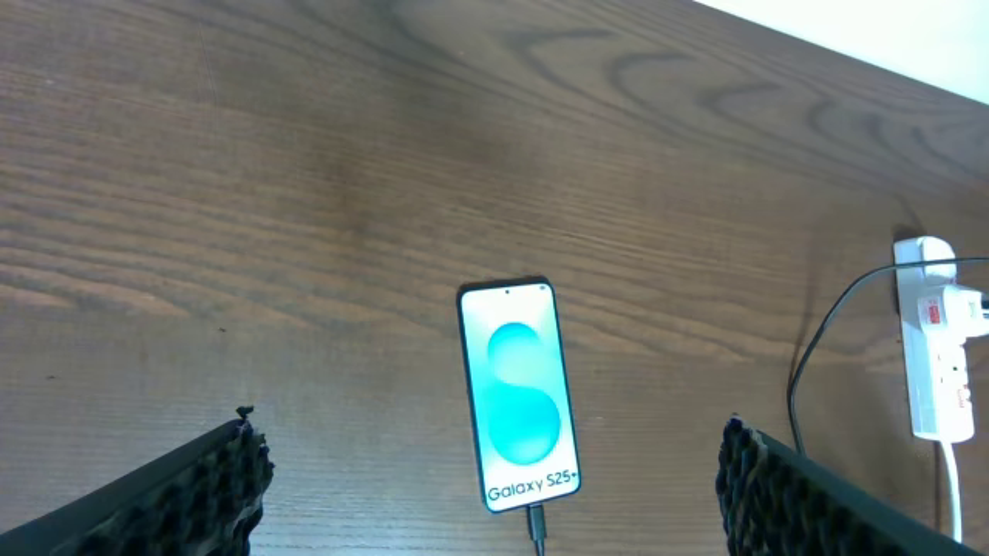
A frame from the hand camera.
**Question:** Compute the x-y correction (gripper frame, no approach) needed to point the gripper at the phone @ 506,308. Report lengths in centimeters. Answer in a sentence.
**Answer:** The alignment correction needed for the phone @ 506,308 in the gripper frame is 0.5cm right and 11.0cm down.

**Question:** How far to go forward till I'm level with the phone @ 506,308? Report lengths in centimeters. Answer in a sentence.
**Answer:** Along the gripper's pointing direction, the phone @ 506,308 lies ahead of the fingertips by 25.1cm.

